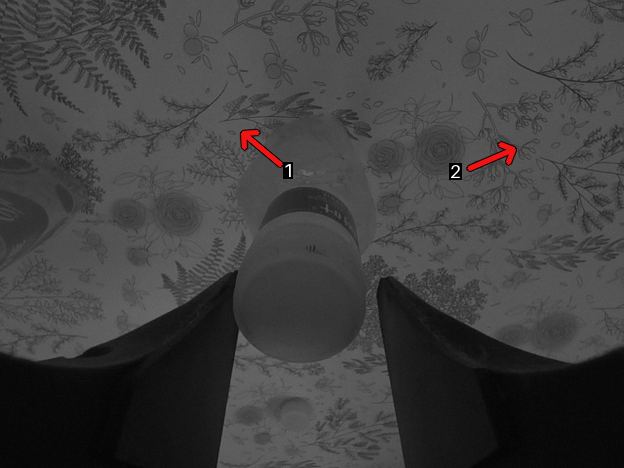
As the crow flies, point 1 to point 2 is 208 mm.
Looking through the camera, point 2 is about 295 mm away.
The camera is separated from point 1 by 291 mm.
